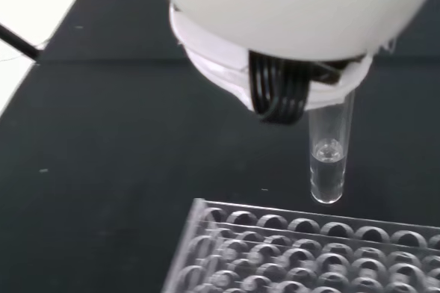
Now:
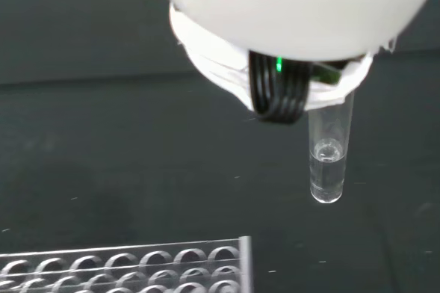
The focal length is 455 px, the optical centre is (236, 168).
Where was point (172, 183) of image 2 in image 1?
[429, 171]
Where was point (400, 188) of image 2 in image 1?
out of view
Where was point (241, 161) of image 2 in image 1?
out of view
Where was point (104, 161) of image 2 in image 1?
[356, 140]
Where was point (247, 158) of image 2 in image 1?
out of view
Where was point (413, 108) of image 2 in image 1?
out of view
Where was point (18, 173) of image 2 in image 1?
[274, 142]
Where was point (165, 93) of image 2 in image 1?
[420, 79]
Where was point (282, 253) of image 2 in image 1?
out of view
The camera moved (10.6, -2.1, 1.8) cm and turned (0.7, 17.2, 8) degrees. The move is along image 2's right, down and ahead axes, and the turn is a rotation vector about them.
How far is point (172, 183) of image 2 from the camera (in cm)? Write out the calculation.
In image 1: (429, 171)
Lens distortion: small
Corrected for the turn = (429, 171) rotated by (-0.7, -17.2, -8) degrees = (282, 160)
Disparity in x = 282 - 172 = 110 px
Pixels from centre = 282 - 236 = 46 px
Depth = (focal length * move right - pixels from centre * move ahead) / disparity = (455 * 10.6 - 46 * 1.8) / 110 = (4823 - 82.8) / 110 = 4740.2 / 110 = 43.1 cm
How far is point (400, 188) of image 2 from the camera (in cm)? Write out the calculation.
In image 1: out of view, so can't triangulate
Depth: about 42.9 cm
